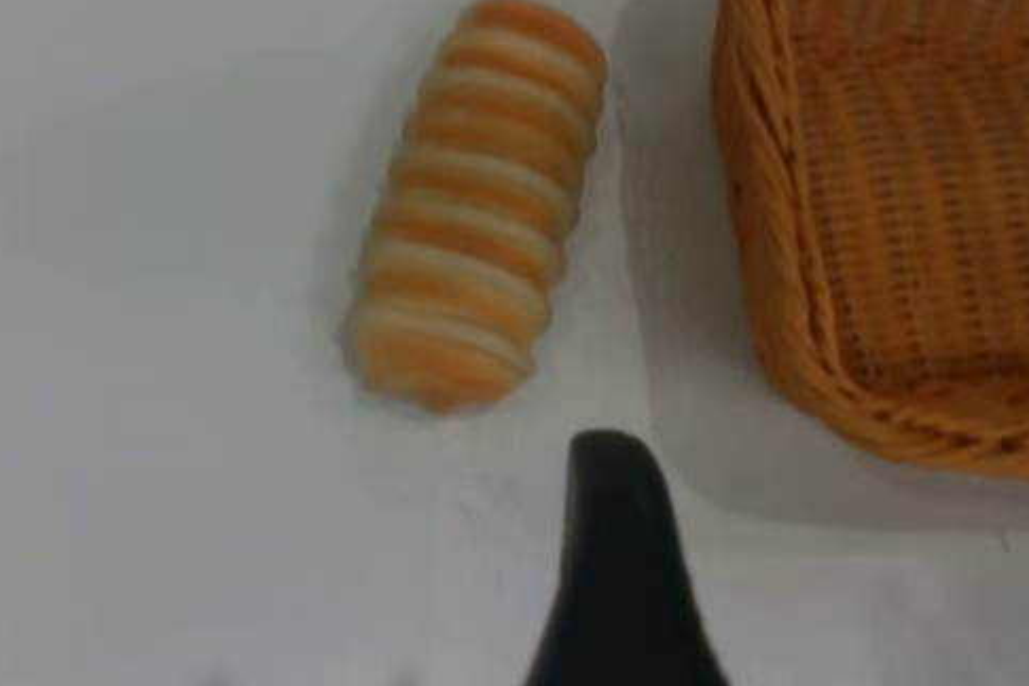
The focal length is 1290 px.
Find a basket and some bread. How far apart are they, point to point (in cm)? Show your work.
Basket: at (892, 56), depth: about 48.7 cm
Bread: at (464, 257), depth: about 40.1 cm
Offset across the image: about 17.9 cm
Depth offset = 48.7 - 40.1 = 8.6 cm
Straight-line distance = sqrt(offset across the image^2 + depth offset^2) = sqrt(17.9^2 + 8.6^2) = 19.9 cm
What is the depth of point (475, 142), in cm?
41.7
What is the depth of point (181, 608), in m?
0.39
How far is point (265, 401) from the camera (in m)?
0.42
